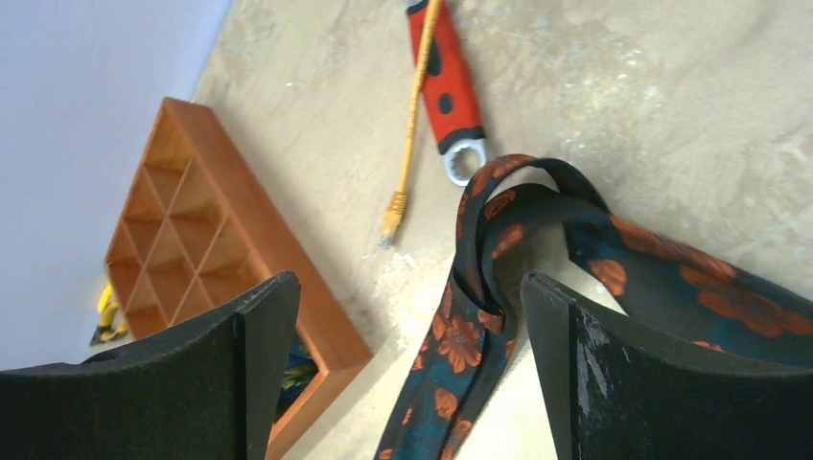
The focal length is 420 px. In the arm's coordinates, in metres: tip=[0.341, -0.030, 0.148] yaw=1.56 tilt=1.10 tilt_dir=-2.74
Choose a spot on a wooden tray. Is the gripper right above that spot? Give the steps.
Wooden tray: at (184, 229)
Going straight down, the gripper lands at: (545, 272)
Gap right in the picture ≈ -0.358 m
Gap up in the picture ≈ 0.041 m
Picture right, in the arm's axes = (cos(yaw), sin(yaw)) = (cos(1.56), sin(1.56)) = (0.011, 1.000)
Picture up, in the arm's axes = (-sin(yaw), cos(yaw)) = (-1.000, 0.011)
Move = gap right × picture right + gap up × picture up = -0.358 × (0.011, 1.000) + 0.041 × (-1.000, 0.011) = (-0.045, -0.358) m
Target = tip + move = (0.341, -0.030) + (-0.045, -0.358) = (0.296, -0.388) m
Length of the move = √((-0.045)² + (-0.358)²) = 0.361 m
Lined up (within 0.02 m)? 0.361 ≥ 0.02, so no
